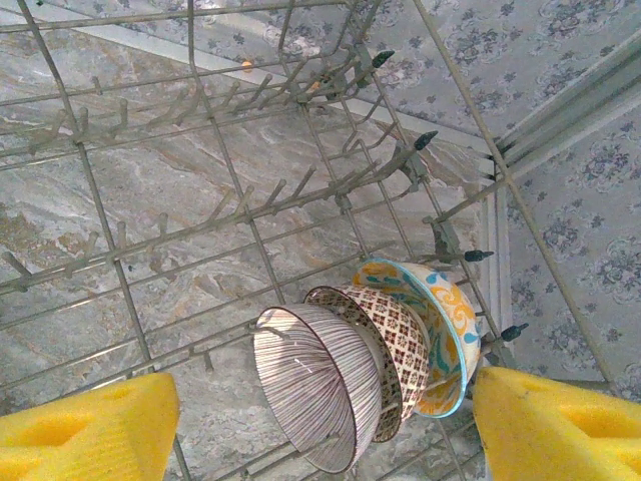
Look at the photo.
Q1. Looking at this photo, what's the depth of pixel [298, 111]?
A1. 17 inches

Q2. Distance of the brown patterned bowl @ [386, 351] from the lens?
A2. 10 inches

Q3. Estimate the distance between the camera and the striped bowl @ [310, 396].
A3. 12 inches

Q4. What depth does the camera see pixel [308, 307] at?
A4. 10 inches

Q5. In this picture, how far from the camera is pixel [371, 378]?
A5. 9 inches

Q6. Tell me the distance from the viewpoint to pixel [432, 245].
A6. 17 inches

